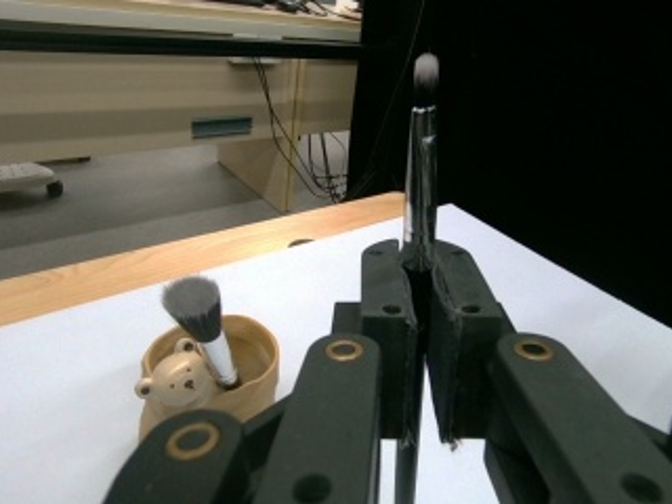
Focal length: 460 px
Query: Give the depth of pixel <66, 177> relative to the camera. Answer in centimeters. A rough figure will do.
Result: I'd say 192 centimeters.
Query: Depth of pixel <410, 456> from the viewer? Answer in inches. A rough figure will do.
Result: Maybe 4 inches.
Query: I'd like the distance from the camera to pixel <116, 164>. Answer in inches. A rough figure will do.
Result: 82 inches.
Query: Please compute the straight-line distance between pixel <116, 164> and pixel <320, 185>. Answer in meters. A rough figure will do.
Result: About 0.92 meters apart.
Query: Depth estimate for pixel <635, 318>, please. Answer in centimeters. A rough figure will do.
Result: Estimated at 49 centimeters.
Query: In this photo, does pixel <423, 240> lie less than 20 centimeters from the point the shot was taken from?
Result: yes
